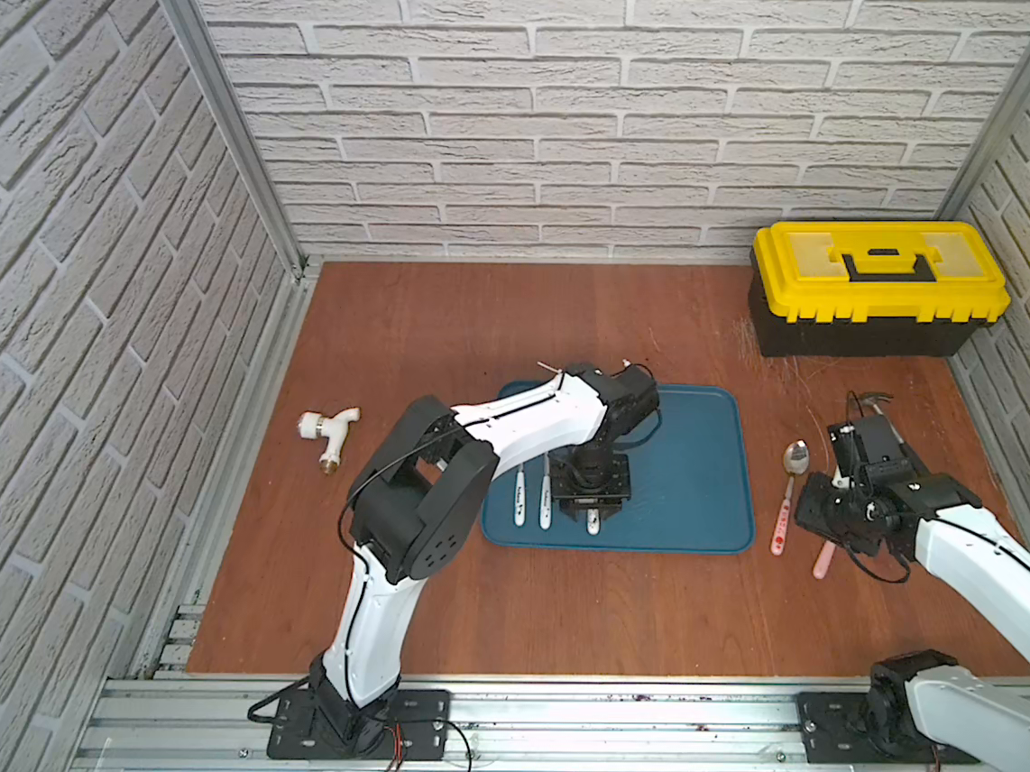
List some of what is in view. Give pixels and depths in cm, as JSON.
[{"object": "white pipe fitting", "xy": [311, 424], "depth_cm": 97.3}, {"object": "yellow black toolbox", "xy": [822, 288], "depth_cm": 97.2}]
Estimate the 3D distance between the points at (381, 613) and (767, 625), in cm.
50.9
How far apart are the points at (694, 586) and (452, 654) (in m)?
0.32
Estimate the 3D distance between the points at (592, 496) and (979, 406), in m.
0.72
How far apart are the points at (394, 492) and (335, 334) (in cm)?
65.3
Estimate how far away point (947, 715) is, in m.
0.60
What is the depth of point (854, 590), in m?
0.86
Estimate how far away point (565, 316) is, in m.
1.16
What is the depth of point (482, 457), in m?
0.53
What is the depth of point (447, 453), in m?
0.57
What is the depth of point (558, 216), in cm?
118.6
